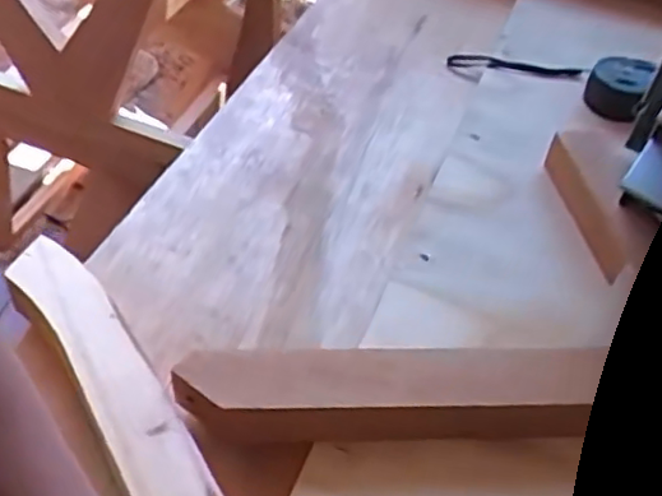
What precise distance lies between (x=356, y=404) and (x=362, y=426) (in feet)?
0.07

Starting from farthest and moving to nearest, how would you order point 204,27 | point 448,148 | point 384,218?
point 204,27 → point 448,148 → point 384,218

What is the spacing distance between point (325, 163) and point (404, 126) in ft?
0.34

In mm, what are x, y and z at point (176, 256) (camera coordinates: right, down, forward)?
(-128, 7, 614)

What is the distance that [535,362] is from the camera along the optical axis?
1.626 ft

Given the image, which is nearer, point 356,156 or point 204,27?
point 356,156

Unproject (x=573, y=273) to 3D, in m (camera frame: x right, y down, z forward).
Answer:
(0.191, 0.020, 0.583)

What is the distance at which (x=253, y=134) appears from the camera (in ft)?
2.40

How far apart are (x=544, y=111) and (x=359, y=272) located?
0.995ft

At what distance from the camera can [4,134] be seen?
129.8 cm

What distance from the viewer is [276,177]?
68.0 centimetres

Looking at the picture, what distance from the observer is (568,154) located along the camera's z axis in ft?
2.26

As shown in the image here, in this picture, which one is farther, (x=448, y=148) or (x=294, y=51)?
(x=294, y=51)

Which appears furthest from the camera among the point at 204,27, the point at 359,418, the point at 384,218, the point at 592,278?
the point at 204,27

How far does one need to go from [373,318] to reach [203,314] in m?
0.13

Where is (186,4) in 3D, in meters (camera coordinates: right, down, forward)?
(-0.296, -0.500, 1.518)

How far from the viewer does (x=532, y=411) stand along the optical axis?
483mm

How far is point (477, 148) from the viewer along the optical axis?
72.3 centimetres

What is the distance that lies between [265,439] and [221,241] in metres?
0.20

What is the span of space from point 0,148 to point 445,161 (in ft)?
3.16

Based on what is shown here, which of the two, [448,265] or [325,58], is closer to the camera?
[448,265]

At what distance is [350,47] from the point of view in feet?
2.72

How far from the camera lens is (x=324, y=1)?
920 mm
